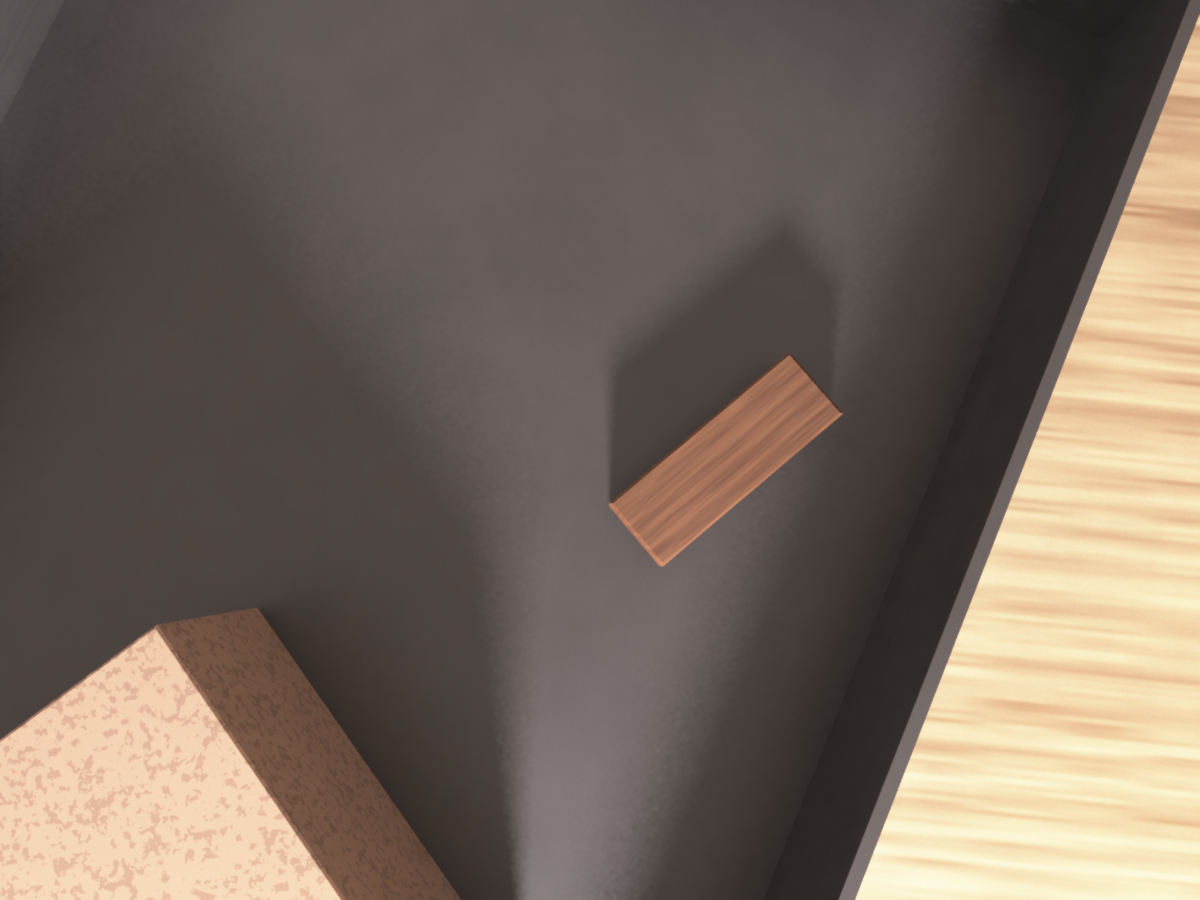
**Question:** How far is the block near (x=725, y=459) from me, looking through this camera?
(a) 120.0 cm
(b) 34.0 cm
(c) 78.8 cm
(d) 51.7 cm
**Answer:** (b) 34.0 cm

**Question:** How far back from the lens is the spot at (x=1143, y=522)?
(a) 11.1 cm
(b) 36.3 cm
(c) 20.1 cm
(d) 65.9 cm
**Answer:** (b) 36.3 cm

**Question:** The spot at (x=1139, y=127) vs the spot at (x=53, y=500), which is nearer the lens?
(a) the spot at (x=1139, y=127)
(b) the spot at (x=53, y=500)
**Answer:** (a) the spot at (x=1139, y=127)

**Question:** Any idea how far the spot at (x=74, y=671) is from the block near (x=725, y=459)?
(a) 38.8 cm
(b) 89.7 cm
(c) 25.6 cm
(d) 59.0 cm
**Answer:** (c) 25.6 cm

